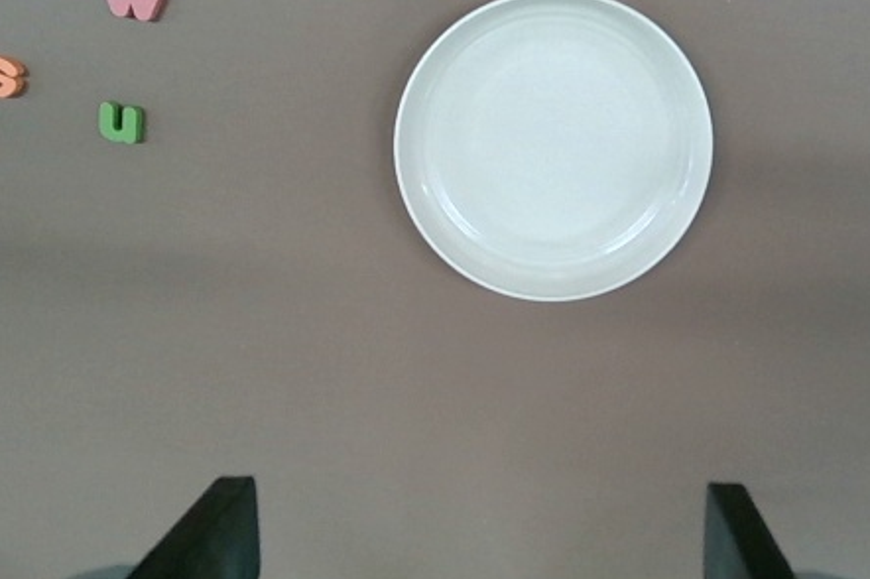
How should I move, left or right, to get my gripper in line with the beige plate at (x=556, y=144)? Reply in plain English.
For alignment with the beige plate, the direction of travel is right.
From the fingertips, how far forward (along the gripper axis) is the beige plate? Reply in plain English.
The approach depth from the fingertips to the beige plate is about 342mm.
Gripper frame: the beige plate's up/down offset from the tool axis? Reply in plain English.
Viewed through the wrist-mounted camera, the beige plate is displaced vertically from the gripper's boresight by 71mm up.
